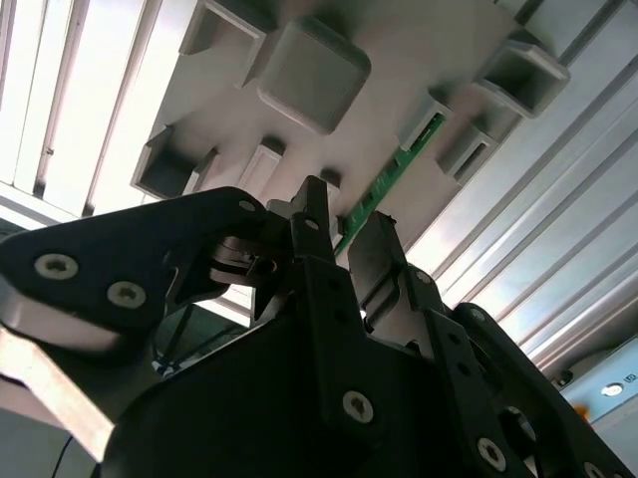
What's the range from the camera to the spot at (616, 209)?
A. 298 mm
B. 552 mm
A. 298 mm
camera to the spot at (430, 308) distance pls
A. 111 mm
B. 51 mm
A. 111 mm
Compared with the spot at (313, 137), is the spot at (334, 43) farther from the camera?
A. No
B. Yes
A. No
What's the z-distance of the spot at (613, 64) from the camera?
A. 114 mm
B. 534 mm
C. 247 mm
C. 247 mm
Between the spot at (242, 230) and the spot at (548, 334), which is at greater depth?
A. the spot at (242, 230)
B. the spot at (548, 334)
B. the spot at (548, 334)
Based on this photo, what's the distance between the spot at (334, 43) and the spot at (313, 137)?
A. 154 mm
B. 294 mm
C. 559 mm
A. 154 mm
